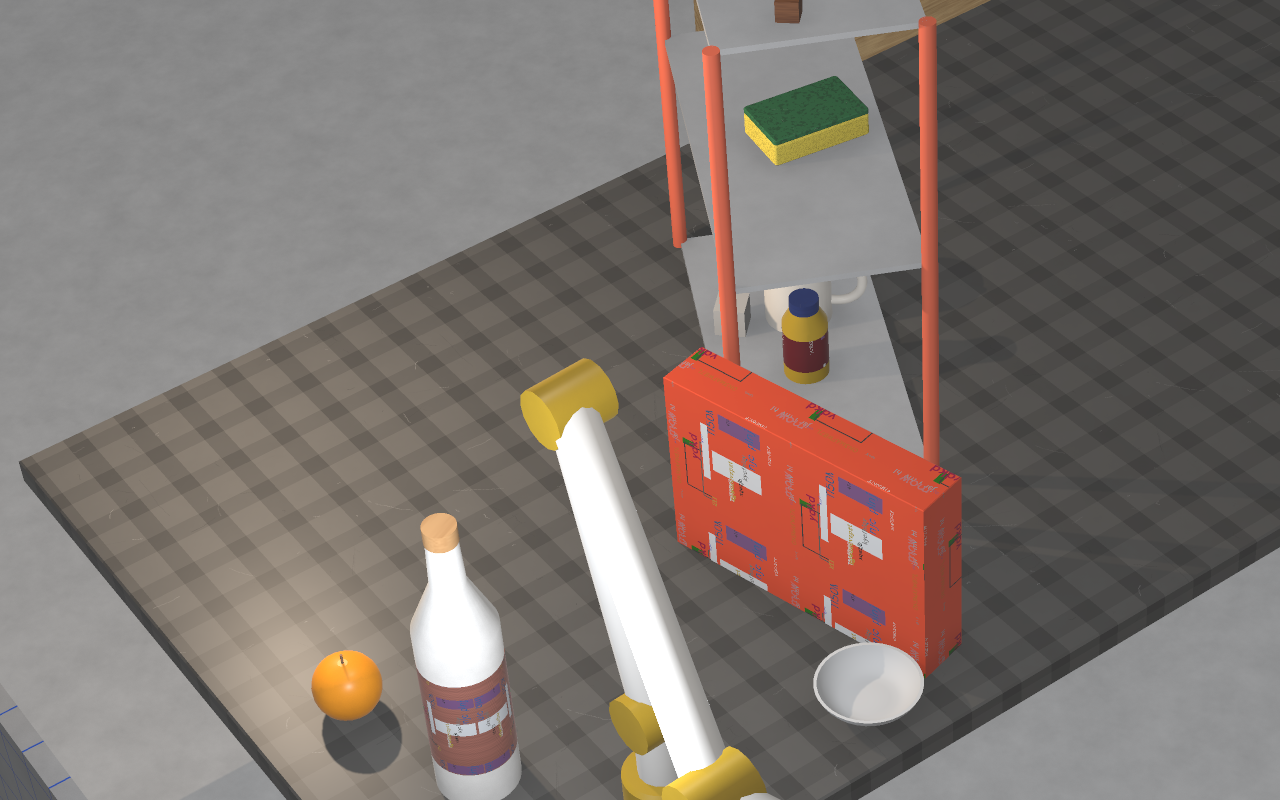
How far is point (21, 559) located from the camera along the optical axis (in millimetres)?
4179

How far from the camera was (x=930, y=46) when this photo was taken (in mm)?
2491

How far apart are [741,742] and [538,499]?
378 millimetres

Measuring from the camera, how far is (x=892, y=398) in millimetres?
2909

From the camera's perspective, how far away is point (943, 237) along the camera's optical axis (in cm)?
310.5

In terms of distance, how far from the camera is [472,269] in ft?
10.244

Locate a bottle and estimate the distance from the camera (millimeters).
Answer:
[805,338], 2895 millimeters

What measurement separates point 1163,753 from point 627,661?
150.4cm

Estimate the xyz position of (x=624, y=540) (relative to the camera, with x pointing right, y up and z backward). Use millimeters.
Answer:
(-12, -108, -2249)

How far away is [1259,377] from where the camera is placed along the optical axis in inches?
114.26

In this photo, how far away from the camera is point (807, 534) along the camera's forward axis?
2.631 meters

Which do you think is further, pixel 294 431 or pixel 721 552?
pixel 294 431

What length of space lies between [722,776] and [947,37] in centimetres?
144.9

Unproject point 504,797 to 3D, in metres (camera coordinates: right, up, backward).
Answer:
(-0.118, -0.346, -2.560)

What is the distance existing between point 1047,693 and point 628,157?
53.14 inches

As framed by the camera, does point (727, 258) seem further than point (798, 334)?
No

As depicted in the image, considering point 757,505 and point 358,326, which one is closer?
point 757,505

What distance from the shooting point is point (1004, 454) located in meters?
2.845
